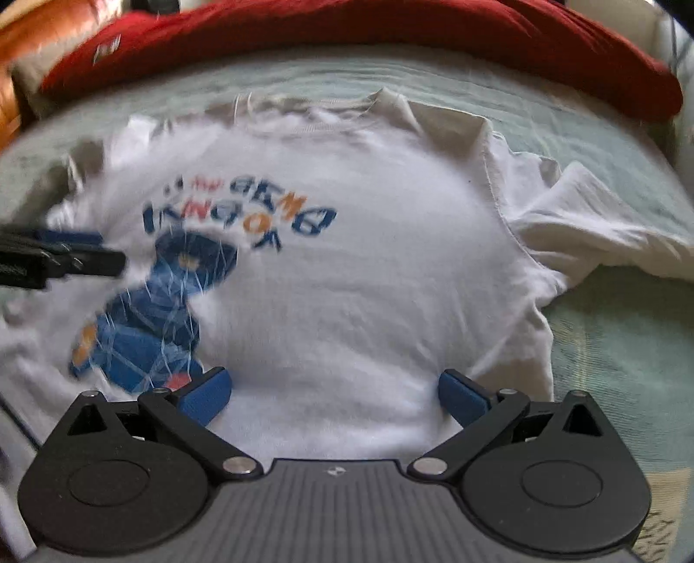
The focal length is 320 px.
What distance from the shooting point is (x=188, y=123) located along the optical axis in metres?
0.30

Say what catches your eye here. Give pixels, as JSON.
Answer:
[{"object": "bed cover", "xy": [616, 355]}]

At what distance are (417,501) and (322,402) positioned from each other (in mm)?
92

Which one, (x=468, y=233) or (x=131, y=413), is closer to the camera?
(x=131, y=413)

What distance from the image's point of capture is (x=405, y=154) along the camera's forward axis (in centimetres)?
22.0

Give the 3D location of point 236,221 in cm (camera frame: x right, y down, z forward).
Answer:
(-6.2, -4.7, 19.0)

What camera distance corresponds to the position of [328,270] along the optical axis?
17.0cm

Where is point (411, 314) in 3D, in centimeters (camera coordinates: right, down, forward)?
(3.7, 0.8, 15.8)

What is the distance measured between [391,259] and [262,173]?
0.12 meters

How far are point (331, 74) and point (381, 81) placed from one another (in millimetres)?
70

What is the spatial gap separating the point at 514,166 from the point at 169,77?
627 millimetres

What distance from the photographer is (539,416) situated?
74mm

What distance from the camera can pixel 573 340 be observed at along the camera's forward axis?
14.4cm

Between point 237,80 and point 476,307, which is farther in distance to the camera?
point 237,80

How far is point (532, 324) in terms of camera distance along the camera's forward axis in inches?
5.62

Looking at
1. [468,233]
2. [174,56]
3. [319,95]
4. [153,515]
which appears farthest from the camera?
[174,56]

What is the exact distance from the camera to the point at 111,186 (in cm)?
24.8

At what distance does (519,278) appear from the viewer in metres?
0.16
